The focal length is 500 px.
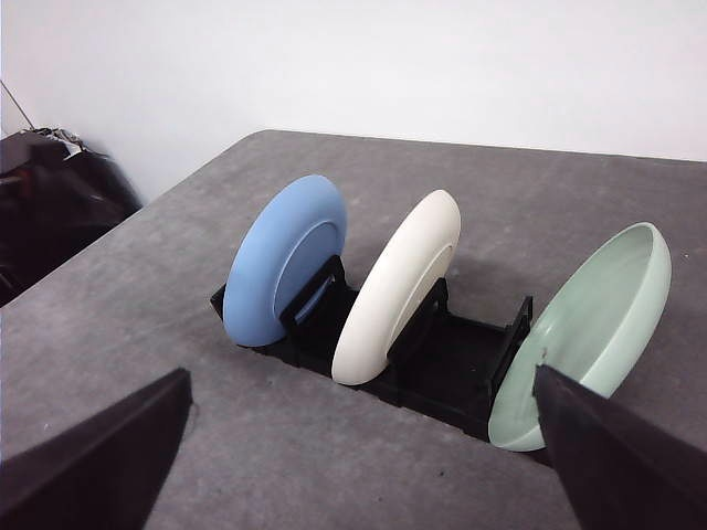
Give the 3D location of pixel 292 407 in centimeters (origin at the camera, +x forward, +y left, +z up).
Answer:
(51.3, 7.3, -14.8)

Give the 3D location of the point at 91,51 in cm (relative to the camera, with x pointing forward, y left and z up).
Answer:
(133.3, 72.3, 56.4)

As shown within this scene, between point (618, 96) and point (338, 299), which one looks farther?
point (618, 96)

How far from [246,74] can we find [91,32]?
1.782 ft

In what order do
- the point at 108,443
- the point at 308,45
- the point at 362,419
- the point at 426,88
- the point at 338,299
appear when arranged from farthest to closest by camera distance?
the point at 308,45 > the point at 426,88 > the point at 338,299 > the point at 362,419 > the point at 108,443

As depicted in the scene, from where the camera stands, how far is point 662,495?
7.7 centimetres

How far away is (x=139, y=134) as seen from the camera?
1.479m

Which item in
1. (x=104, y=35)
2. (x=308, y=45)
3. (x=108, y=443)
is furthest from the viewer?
(x=104, y=35)

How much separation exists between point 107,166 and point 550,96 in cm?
153.0

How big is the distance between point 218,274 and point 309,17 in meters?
0.471

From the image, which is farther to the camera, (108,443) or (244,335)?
(244,335)

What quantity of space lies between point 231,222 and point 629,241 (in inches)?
24.54

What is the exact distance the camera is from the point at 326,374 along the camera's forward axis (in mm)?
530

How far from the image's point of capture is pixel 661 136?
66.1cm

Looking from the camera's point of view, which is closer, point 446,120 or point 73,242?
point 446,120

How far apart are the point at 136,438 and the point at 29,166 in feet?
5.752

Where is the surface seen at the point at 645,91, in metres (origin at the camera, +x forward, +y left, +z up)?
(0.638, -0.359, 0.219)

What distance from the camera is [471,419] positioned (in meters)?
0.432

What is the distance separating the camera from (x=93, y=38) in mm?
1284

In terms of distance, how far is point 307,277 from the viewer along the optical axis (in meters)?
0.531

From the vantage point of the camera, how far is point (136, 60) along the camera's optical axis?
1.238m

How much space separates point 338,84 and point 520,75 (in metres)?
0.342

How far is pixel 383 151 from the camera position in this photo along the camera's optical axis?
2.935ft
